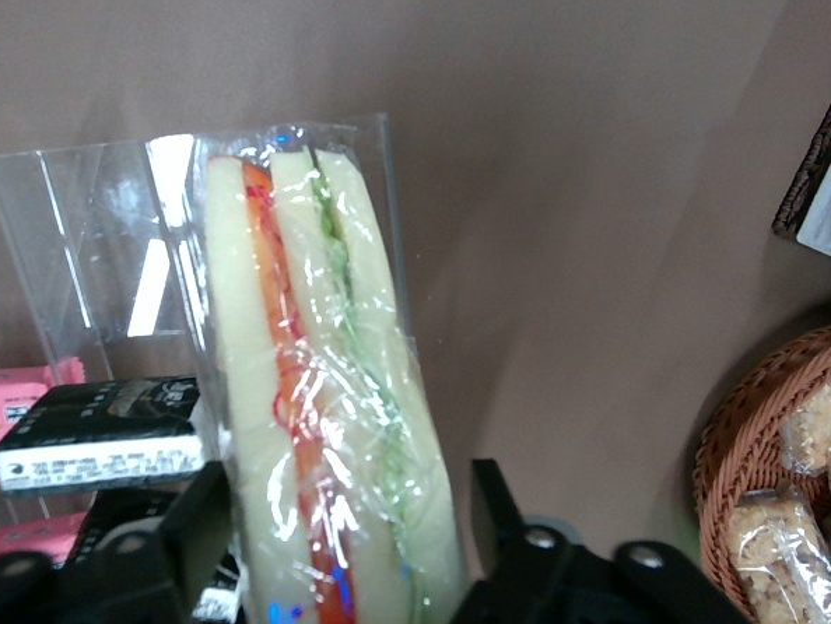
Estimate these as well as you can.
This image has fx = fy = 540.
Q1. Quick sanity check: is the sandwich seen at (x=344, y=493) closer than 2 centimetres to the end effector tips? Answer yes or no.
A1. No

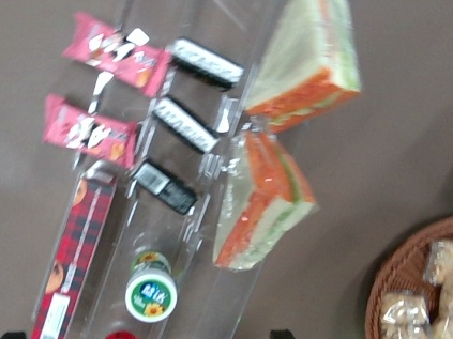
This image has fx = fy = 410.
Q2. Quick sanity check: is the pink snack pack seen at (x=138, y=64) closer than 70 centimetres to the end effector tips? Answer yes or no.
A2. Yes

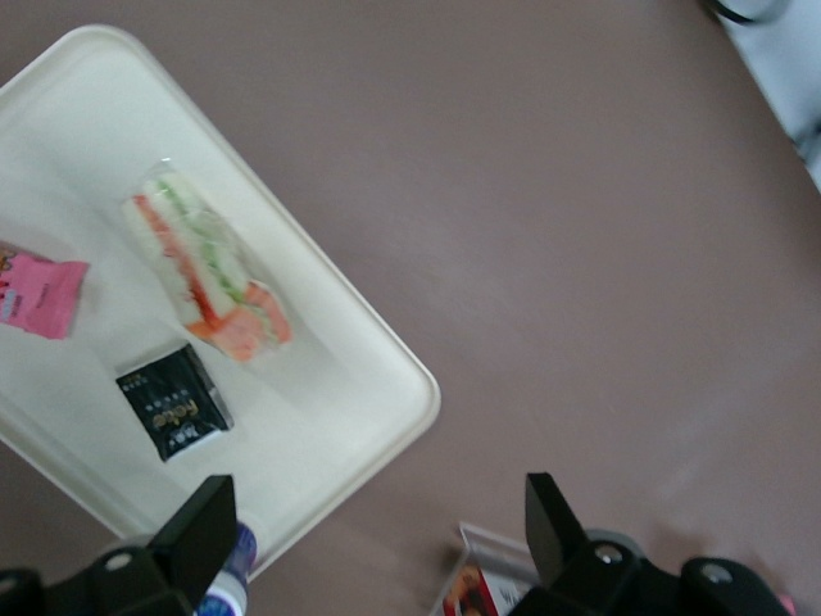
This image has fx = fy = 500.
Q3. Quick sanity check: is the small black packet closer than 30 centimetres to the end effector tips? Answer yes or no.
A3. Yes

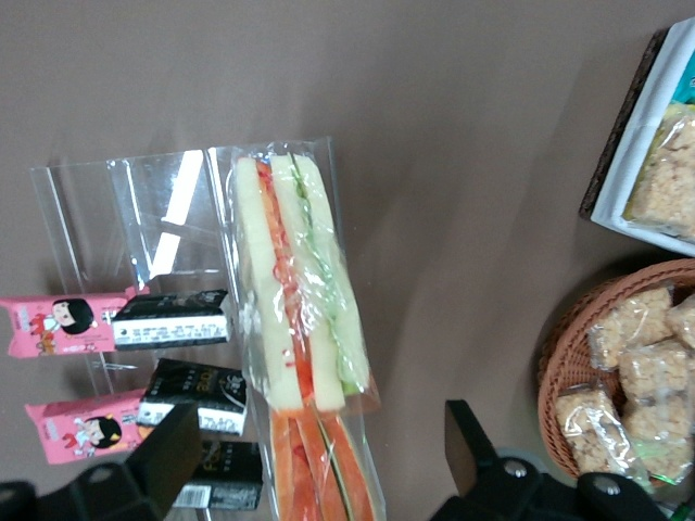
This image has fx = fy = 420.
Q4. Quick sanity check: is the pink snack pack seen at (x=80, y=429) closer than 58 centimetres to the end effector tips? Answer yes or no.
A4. Yes

